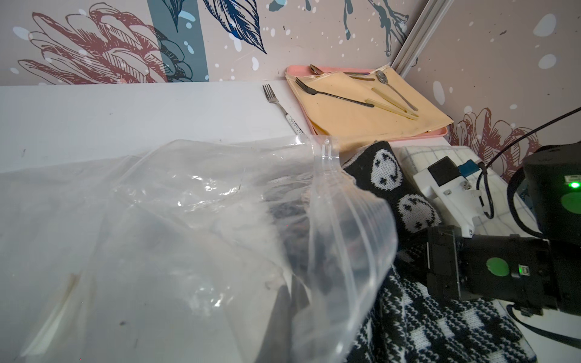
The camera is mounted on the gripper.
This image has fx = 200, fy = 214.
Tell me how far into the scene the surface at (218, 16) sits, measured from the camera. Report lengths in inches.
Around 16.1in.

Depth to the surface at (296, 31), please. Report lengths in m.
Around 0.486m.

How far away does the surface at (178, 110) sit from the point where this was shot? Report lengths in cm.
Around 38.9cm.

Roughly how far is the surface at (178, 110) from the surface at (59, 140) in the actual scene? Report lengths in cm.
Around 17.2cm.

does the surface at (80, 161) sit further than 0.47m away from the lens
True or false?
False.

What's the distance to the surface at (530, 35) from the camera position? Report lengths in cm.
Around 40.1cm.

